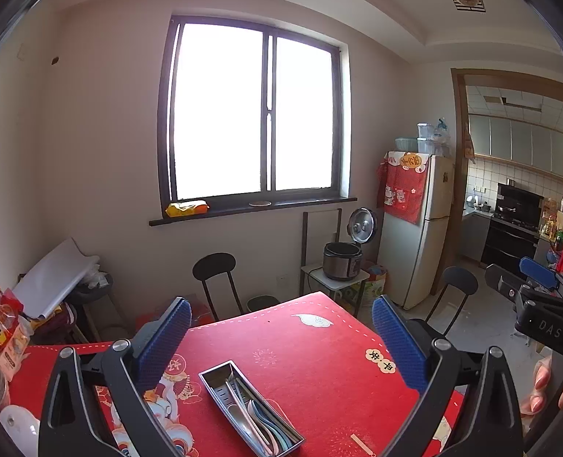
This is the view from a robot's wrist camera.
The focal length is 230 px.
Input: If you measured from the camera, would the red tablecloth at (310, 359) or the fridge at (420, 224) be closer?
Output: red tablecloth
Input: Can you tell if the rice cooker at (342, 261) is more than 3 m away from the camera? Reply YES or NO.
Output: NO
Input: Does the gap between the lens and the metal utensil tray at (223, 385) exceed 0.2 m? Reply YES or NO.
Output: YES
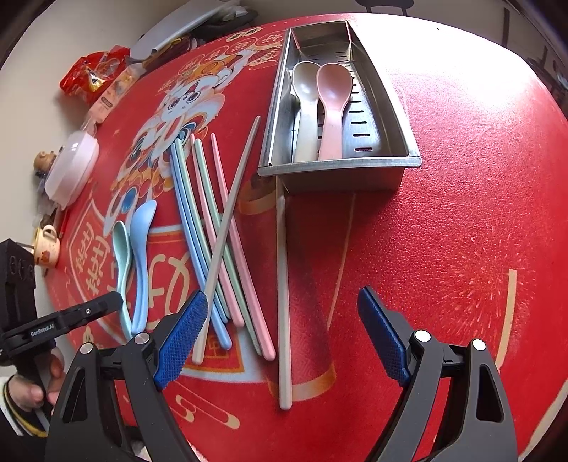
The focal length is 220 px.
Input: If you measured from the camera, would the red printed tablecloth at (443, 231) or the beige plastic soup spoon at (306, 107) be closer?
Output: red printed tablecloth
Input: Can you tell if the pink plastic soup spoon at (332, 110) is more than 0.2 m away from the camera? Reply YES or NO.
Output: NO
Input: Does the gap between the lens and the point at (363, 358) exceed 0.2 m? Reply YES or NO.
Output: NO
